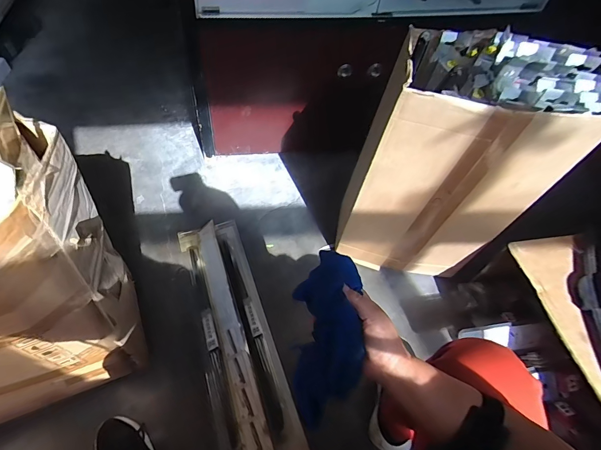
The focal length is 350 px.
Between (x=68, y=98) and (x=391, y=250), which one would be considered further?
(x=68, y=98)

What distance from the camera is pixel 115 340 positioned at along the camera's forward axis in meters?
0.624

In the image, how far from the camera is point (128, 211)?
1.027m

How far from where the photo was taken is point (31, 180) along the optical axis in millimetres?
379

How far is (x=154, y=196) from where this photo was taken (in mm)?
1062

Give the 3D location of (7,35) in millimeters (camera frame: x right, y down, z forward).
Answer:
(-1251, -810, 1388)

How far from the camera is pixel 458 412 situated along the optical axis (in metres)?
0.379

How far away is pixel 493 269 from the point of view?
0.879 metres

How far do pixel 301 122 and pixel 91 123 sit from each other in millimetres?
767

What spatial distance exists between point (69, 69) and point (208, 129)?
2.522 ft

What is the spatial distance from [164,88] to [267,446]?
1291 millimetres

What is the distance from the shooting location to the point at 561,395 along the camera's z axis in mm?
734

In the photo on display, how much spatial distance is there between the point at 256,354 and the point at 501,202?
0.599 metres

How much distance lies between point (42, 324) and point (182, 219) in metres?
0.578

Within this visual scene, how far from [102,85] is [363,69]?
0.995 metres

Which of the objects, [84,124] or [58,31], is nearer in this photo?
[84,124]

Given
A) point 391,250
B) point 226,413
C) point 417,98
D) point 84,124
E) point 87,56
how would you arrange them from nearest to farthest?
point 417,98, point 226,413, point 391,250, point 84,124, point 87,56

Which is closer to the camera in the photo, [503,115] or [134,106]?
[503,115]

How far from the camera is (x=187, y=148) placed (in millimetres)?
1198

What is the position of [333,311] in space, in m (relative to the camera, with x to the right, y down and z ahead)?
(0.037, 0.101, 0.417)

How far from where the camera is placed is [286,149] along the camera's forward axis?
1207 mm

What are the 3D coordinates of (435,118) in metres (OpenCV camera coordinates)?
(0.207, -0.165, 0.571)

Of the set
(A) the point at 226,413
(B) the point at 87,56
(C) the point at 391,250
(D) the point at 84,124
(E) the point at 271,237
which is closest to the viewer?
(A) the point at 226,413
